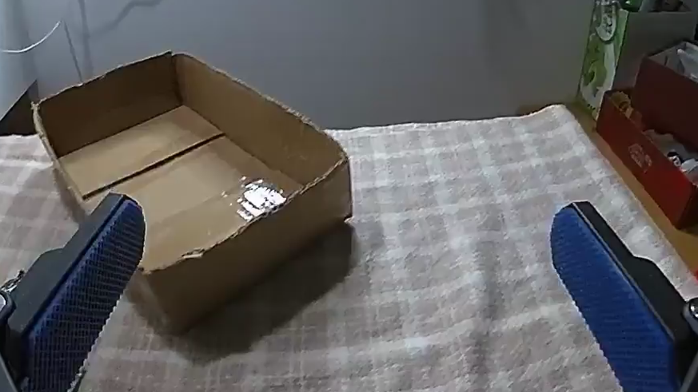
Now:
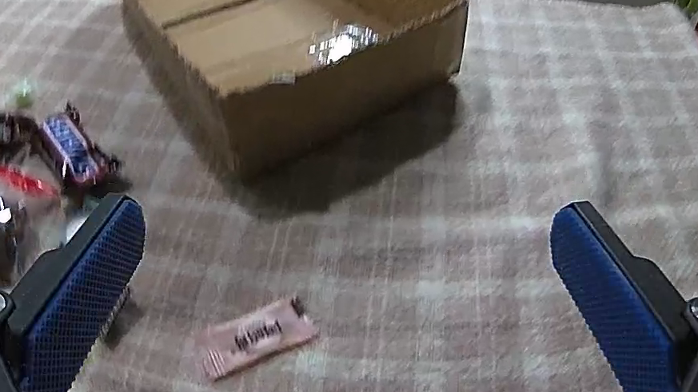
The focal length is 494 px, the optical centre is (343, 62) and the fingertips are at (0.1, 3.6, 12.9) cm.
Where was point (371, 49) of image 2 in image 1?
[267, 216]
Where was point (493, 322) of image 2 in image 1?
out of view
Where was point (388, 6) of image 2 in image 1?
[286, 162]
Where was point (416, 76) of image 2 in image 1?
[314, 225]
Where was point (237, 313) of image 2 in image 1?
out of view
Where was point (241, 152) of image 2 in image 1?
[169, 313]
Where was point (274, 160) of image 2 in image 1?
[200, 313]
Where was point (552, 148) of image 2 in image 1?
[440, 272]
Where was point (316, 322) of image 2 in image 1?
out of view
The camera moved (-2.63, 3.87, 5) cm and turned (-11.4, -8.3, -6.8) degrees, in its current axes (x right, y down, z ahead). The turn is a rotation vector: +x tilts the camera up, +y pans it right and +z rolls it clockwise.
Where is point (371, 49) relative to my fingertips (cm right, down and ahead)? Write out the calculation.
In image 1: (267, 216)
Lens distortion: too large to triangulate
Depth ≈ 24.5 cm
Right of the camera = (x - centre x) * depth / focal length = (371 - 343) * 24.5 / 494 = 1.4 cm
Down from the camera = (y - centre y) * depth / focal length = (49 - 62) * 24.5 / 494 = -0.6 cm
Offset = (right, down, depth) - fingertips = (1.4, -0.6, 24.5) - (0.1, 3.6, 12.9) = (1.3, -4.2, 11.6) cm
Would closing now pinch that exact spot? no
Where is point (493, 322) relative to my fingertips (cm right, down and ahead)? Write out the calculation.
In image 1: out of view, so can't triangulate
Depth ≈ 18.5 cm
Right of the camera ≈ 6.5 cm
Down from the camera ≈ 11.3 cm
Offset = (right, down, depth) - fingertips = (6.5, 11.3, 18.5) - (0.1, 3.6, 12.9) = (6.4, 7.7, 5.6) cm
Would closing now pinch that exact spot? no
